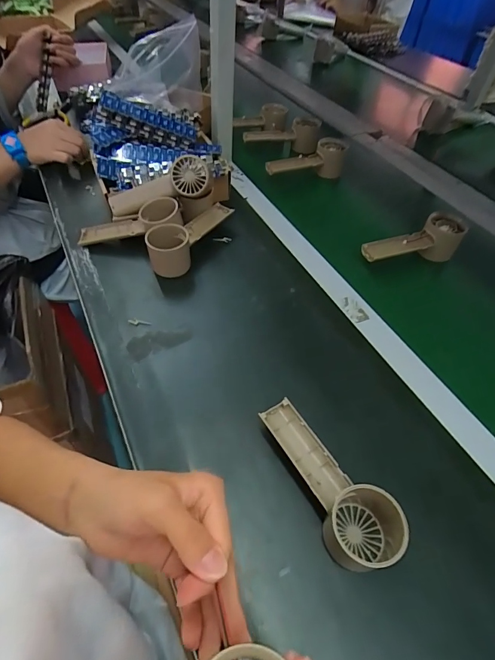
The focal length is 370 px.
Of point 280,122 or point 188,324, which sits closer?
point 188,324

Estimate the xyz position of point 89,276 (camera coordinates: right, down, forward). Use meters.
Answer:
(-0.223, -0.075, 0.516)

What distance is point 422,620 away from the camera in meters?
0.295

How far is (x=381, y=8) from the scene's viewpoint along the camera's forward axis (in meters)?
1.699

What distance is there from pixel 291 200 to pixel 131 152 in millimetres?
337

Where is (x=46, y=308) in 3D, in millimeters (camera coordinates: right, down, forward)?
(-479, -51, 875)

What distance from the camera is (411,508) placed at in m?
0.338

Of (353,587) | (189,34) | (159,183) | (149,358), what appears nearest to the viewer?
(353,587)

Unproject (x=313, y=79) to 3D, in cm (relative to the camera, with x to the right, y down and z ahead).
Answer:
(24.0, -91.1, 132.9)

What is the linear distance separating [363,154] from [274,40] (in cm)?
104.7

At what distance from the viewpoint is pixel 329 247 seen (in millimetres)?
804

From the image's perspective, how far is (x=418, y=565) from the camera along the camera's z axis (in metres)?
0.316

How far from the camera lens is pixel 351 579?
310 millimetres

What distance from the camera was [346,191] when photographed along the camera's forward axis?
0.734 metres

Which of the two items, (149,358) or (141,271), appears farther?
(141,271)

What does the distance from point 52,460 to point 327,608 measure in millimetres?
249

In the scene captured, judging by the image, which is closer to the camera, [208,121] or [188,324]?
[188,324]

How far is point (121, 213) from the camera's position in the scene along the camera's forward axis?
0.554m

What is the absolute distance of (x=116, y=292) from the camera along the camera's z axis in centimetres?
49.5

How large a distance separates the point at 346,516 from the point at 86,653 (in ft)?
0.718

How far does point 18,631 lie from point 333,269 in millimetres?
503

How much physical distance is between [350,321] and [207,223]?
10.27 inches

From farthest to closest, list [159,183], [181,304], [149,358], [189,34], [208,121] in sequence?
[208,121]
[189,34]
[159,183]
[181,304]
[149,358]
